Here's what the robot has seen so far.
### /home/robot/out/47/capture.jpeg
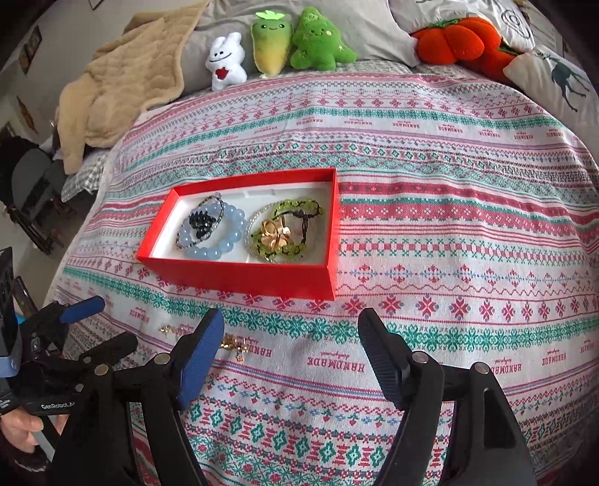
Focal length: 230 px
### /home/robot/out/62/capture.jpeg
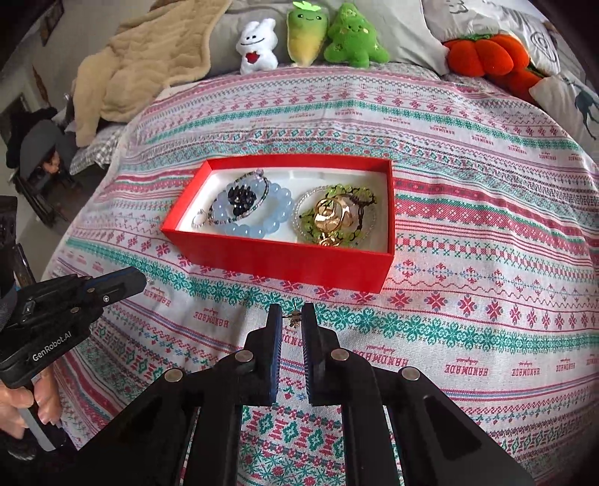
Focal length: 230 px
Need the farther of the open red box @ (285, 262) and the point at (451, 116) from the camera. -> point at (451, 116)
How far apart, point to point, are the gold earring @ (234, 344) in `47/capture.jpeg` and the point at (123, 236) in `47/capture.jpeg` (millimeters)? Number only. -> 249
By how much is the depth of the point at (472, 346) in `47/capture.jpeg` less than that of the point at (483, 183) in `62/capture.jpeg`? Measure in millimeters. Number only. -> 69
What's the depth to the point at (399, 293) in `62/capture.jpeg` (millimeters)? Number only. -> 164
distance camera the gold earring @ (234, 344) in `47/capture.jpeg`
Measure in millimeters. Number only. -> 177
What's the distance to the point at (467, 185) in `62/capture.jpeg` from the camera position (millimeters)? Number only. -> 194
